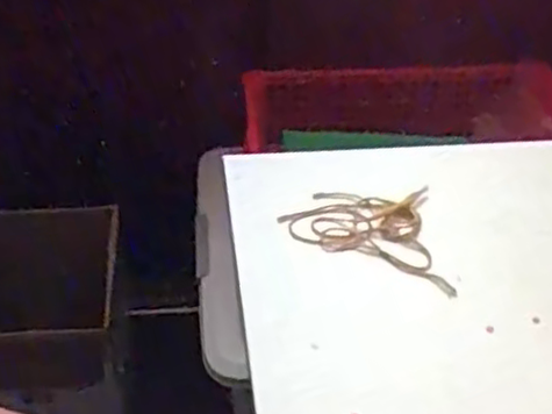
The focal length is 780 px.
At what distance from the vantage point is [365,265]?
56.2cm

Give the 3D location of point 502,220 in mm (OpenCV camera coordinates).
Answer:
(175, 10, 610)

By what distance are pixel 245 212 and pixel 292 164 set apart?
0.061 metres

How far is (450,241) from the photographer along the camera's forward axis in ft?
1.906

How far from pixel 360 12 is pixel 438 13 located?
0.409ft

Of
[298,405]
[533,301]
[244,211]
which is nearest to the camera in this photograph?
[298,405]

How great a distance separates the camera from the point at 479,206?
61.7cm

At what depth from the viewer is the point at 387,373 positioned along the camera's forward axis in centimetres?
48.9

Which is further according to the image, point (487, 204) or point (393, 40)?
point (393, 40)

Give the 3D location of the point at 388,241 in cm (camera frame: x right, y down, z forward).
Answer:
(8.3, 2.5, 57.8)

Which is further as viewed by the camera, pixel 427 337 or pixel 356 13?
pixel 356 13

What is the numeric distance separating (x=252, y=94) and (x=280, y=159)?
0.459m

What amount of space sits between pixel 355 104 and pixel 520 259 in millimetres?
616

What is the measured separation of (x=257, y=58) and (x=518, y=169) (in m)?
0.518

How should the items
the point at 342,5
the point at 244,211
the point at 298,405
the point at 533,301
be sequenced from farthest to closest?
the point at 342,5 > the point at 244,211 > the point at 533,301 > the point at 298,405

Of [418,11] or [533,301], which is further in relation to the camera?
[418,11]

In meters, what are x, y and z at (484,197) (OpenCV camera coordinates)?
(0.166, -0.008, 0.626)

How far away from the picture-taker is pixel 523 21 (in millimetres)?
1150

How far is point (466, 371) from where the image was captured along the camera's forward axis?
493mm

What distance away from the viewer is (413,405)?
0.471 m

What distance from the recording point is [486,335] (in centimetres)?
52.0

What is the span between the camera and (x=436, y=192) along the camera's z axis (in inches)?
24.36

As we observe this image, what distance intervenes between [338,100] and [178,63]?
0.343 m
